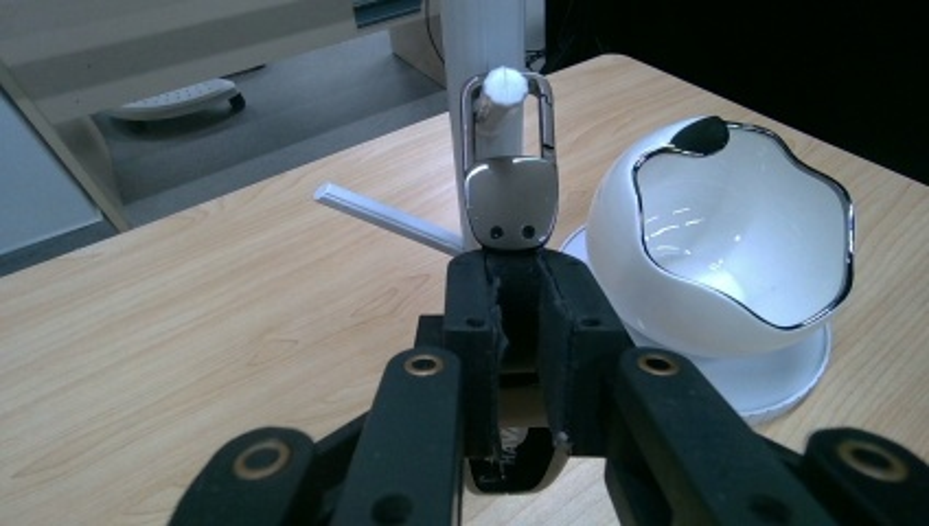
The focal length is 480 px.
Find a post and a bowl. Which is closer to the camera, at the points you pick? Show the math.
Post: pixel (483, 33), depth ≈ 8.6 cm
Bowl: pixel (735, 235), depth ≈ 30.2 cm
Compare the depths: 8.6 < 30.2
Answer: post
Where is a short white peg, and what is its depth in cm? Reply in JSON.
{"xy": [502, 86], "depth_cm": 8.5}
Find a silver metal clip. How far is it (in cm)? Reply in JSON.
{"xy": [507, 202], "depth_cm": 10.0}
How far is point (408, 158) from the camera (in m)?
0.442
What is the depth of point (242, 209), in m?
0.401
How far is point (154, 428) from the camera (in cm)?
26.8
